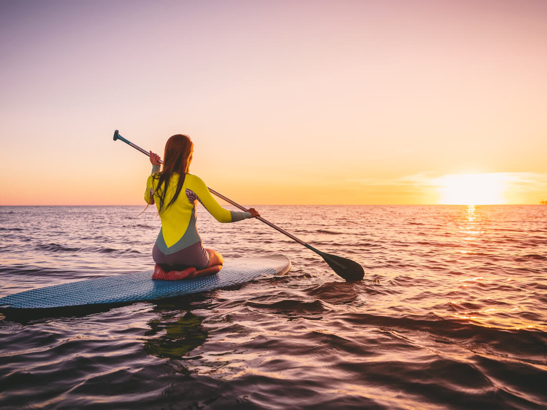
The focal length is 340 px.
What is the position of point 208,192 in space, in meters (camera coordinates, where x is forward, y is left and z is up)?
(4.67, 0.89, 0.17)

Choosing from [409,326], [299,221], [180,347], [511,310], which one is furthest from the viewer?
[299,221]

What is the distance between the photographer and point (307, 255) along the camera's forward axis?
9850 millimetres

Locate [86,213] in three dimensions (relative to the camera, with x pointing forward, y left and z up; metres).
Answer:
(67.38, 37.40, -1.69)

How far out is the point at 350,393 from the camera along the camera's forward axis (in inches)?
91.9

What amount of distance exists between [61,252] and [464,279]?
1055 cm

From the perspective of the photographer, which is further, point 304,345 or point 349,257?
point 349,257

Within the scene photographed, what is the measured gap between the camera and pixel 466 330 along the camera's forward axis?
143 inches

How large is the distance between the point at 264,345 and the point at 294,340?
30cm

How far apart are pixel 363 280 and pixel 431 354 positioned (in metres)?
3.28

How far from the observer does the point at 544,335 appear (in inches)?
138

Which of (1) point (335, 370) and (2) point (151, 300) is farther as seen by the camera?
(2) point (151, 300)

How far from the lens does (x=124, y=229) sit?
71.4ft

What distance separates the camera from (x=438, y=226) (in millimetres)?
24672

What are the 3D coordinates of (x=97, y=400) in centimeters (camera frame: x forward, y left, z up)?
(217, 113, -126)

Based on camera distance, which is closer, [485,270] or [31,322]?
[31,322]

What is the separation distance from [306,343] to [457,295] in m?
3.12

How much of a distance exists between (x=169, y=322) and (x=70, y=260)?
6.43 metres

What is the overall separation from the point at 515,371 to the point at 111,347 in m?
3.40

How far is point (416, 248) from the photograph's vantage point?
1118cm

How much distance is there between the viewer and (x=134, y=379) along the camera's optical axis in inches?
96.7

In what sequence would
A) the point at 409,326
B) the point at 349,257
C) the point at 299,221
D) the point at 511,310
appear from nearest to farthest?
1. the point at 409,326
2. the point at 511,310
3. the point at 349,257
4. the point at 299,221

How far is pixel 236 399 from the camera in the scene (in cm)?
222
